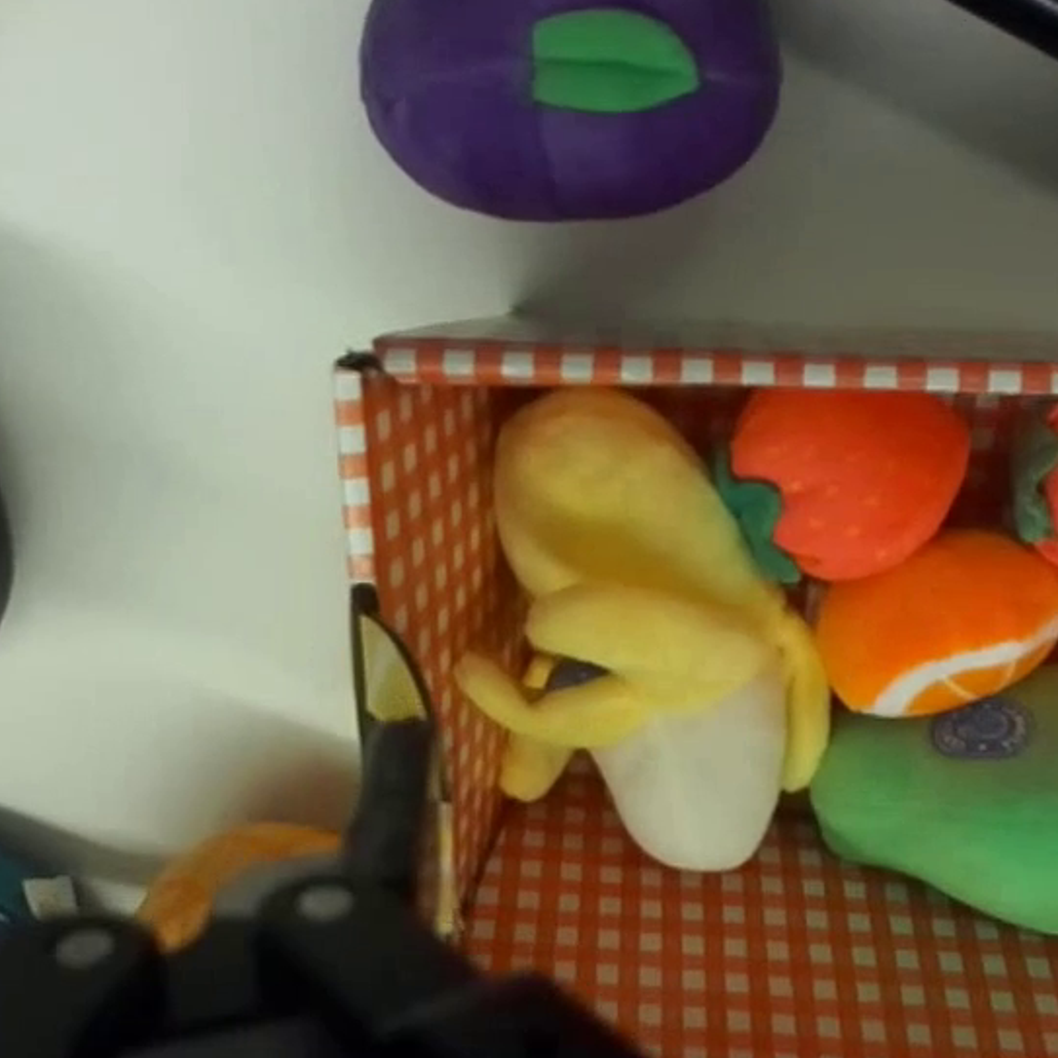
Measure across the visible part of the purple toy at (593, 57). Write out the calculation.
True span ≈ 8.2 cm
Edges: (361, 57), (778, 57)
Span in the image = 778 - 361 = 417 px
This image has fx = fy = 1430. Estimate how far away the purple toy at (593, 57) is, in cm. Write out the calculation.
Depth = focal length · true span / span in the image = 1430 · 8.2 / 417 = 28.1 cm
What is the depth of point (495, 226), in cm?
34.2
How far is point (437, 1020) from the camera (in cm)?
9.6
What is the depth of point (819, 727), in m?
0.359
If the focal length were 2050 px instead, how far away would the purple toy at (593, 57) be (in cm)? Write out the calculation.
Depth = focal length · true span / span in the image = 2050 · 8.2 / 417 = 40.3 cm
